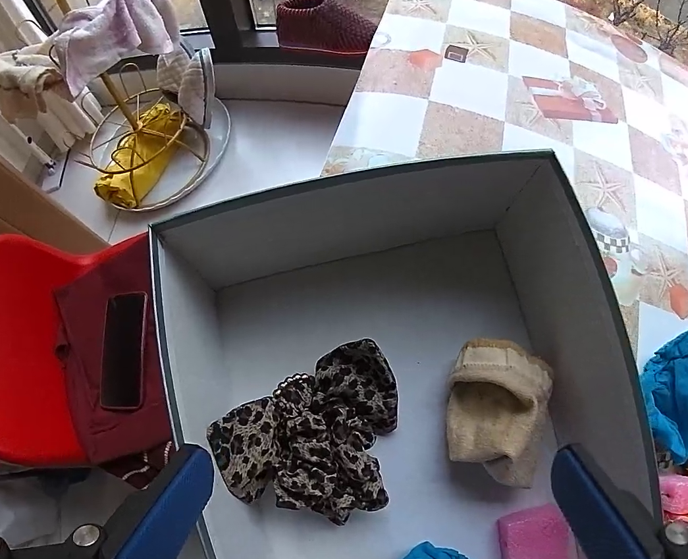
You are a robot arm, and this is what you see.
Prompt: does the leopard scrunchie at (307,434) sit closer to the lens than the box at (175,345) does
Response: No.

Prompt: What is the range offset of point (610,94) behind point (540,522)? Give it in centimetres.
Response: 12.5

Prompt: Depth estimate for point (487,447), please. Give it in centimetres.
Response: 19.0

